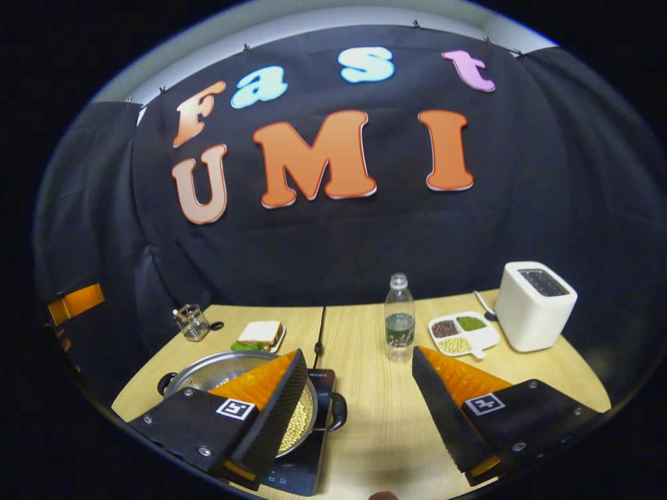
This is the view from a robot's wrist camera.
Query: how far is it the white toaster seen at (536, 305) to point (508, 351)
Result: ~14.4 cm
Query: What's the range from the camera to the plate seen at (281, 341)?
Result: I'd estimate 53.4 cm.
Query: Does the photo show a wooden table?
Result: Yep
